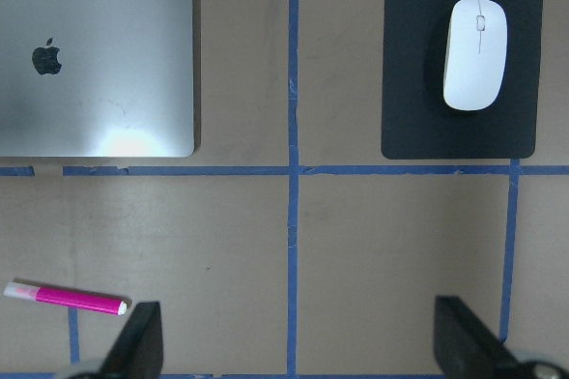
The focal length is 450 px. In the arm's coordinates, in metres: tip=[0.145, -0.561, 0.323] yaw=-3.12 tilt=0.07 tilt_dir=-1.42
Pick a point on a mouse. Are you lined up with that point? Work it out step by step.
Mouse: pixel (475, 59)
Where the gripper would land: (277, 188)
Gap right in the picture ≈ 0.196 m
Gap up in the picture ≈ 0.128 m
Picture right, in the arm's axes = (cos(yaw), sin(yaw)) = (cos(-3.12), sin(-3.12)) = (-1.000, -0.022)
Picture up, in the arm's axes = (-sin(yaw), cos(yaw)) = (0.022, -1.000)
Move = gap right × picture right + gap up × picture up = 0.196 × (-1.000, -0.022) + 0.128 × (0.022, -1.000) = (-0.193, -0.132) m
Target = tip + move = (0.145, -0.561) + (-0.193, -0.132) = (-0.048, -0.693) m
Distance to move = √((-0.193)² + (-0.132)²) = 0.234 m
Lined up (within 0.02 m)? 0.234 ≥ 0.02, so no
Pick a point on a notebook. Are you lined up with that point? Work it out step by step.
Notebook: pixel (71, 40)
Where the gripper would land: (277, 188)
Gap right in the picture ≈ -0.207 m
Gap up in the picture ≈ 0.159 m
Picture right, in the arm's axes = (cos(yaw), sin(yaw)) = (cos(-3.12), sin(-3.12)) = (-1.000, -0.022)
Picture up, in the arm's axes = (-sin(yaw), cos(yaw)) = (0.022, -1.000)
Move = gap right × picture right + gap up × picture up = -0.207 × (-1.000, -0.022) + 0.159 × (0.022, -1.000) = (0.210, -0.154) m
Target = tip + move = (0.145, -0.561) + (0.210, -0.154) = (0.355, -0.715) m
Distance to move = √(0.210² + (-0.154)²) = 0.260 m
Lined up (within 0.02 m)? 0.260 ≥ 0.02, so no
